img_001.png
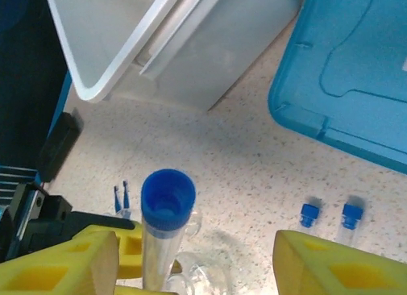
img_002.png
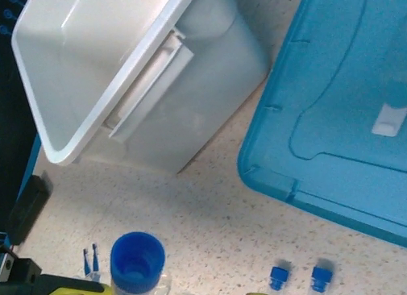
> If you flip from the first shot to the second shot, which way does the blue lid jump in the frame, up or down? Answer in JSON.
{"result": "down"}
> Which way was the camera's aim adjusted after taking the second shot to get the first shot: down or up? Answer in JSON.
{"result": "down"}
